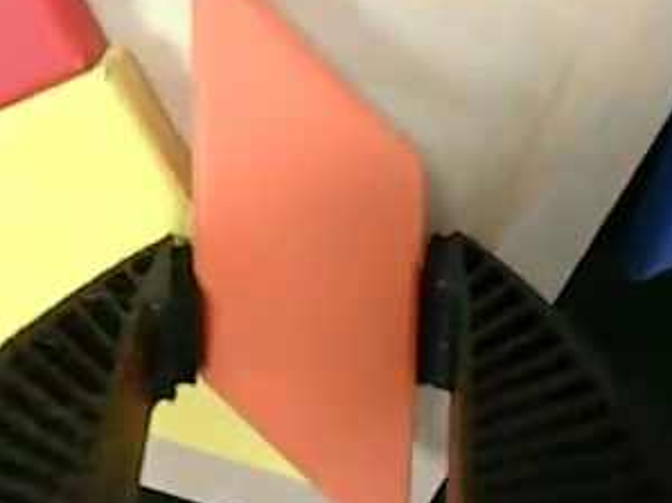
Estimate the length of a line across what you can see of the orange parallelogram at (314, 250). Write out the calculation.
Real size ≈ 2.7 cm
Endpoints: (195, 250), (425, 250)
Apparent size = 425 − 195 = 230 px
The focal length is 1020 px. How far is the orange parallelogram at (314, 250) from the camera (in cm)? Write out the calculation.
Depth = focal length × real size ÷ apparent size = 1020 × 2.7 ÷ 230 = 12.0 cm
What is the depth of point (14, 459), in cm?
9.2
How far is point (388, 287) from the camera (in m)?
0.121
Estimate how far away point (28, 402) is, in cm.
9.8
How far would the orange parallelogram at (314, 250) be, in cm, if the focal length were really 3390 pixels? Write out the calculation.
Depth = focal length × real size ÷ apparent size = 3390 × 2.7 ÷ 230 = 39.8 cm
